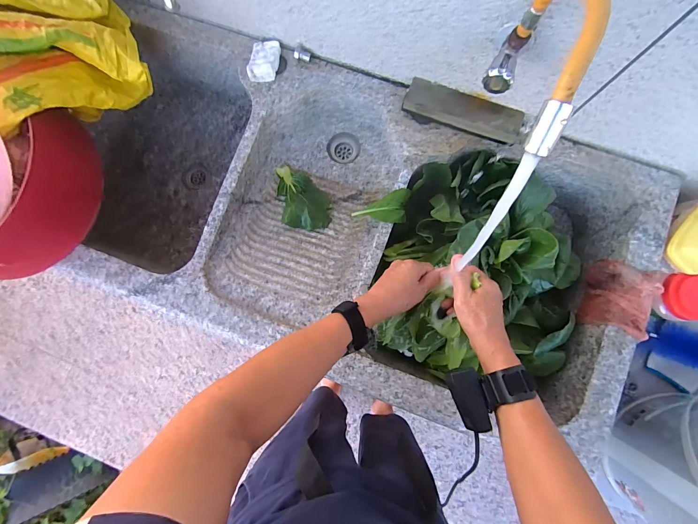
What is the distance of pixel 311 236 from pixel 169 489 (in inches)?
17.89

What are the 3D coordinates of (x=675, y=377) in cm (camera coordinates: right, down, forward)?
(66.0, 23.3, 64.5)

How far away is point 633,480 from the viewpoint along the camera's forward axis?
0.56m

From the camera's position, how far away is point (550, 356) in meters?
0.58

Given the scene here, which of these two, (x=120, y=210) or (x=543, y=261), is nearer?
(x=543, y=261)

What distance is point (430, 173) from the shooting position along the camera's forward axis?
624 millimetres

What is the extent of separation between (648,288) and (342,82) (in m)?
0.63

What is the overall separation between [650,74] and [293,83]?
0.53 metres

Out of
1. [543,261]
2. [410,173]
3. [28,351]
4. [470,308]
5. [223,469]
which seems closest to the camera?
[223,469]

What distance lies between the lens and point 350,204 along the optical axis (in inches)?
25.49

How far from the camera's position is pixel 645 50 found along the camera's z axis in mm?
377

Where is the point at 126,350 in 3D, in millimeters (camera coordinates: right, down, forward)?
(-901, 360, 1289)

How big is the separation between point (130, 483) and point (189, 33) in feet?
2.40

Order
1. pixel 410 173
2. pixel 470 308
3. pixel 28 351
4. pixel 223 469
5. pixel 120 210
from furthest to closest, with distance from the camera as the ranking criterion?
1. pixel 28 351
2. pixel 120 210
3. pixel 410 173
4. pixel 470 308
5. pixel 223 469

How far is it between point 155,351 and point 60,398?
417 millimetres

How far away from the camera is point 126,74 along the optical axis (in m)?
0.51

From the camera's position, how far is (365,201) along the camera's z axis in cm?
64.6

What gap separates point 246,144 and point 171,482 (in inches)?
20.53

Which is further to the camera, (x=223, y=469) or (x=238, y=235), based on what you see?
(x=238, y=235)

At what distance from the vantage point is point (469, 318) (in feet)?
1.35

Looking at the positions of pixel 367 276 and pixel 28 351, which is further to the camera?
pixel 28 351

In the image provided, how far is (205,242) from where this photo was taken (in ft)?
1.86

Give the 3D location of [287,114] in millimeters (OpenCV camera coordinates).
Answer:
(-121, -291, 628)
